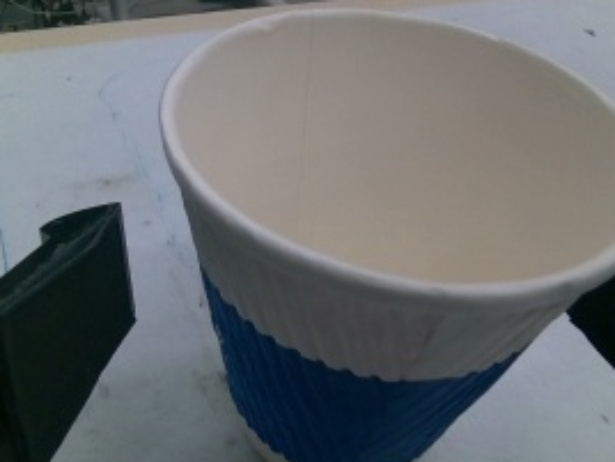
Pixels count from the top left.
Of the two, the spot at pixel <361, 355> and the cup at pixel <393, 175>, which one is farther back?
the cup at pixel <393, 175>
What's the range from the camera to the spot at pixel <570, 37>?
359 mm
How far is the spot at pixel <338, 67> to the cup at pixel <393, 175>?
28 mm
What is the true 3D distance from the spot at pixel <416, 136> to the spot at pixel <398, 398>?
54 mm
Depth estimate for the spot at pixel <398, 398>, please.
82 mm
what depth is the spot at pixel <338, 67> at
100 mm
